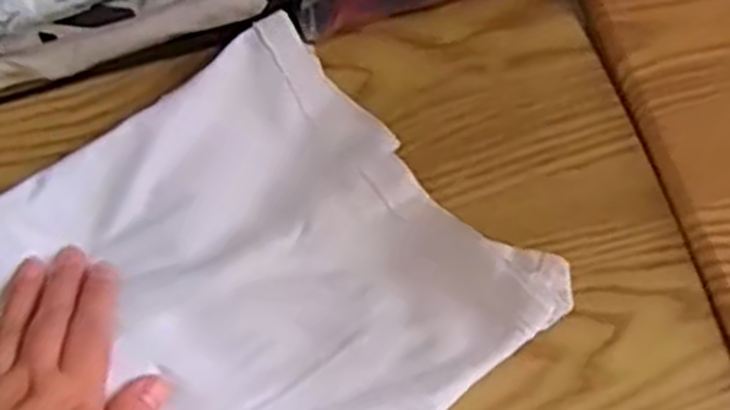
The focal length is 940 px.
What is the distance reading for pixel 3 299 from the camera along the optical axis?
45.1 centimetres

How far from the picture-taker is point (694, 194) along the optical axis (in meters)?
0.471

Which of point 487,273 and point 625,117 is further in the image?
point 625,117

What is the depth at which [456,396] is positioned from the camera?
41.9 cm

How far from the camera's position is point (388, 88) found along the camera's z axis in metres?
0.522

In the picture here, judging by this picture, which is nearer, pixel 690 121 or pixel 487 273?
pixel 487 273

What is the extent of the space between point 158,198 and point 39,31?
10.4 centimetres

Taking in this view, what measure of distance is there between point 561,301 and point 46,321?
0.790ft

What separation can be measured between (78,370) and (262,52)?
190 mm

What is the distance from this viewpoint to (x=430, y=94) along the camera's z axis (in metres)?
0.521

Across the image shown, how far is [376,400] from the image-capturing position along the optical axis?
0.419 meters

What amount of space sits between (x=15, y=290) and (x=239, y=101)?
0.148 m

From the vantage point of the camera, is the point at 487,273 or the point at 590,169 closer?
the point at 487,273

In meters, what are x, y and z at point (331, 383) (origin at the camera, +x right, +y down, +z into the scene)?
(-0.015, 0.082, 0.425)

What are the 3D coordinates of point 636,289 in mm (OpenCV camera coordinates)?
(132, 41, 455)

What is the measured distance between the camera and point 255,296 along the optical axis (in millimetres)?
452

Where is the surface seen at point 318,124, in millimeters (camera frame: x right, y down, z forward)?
(-24, -42, 494)

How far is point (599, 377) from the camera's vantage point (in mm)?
436

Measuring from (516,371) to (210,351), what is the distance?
5.67 inches

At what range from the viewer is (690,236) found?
1.522ft

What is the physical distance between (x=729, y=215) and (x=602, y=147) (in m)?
0.072
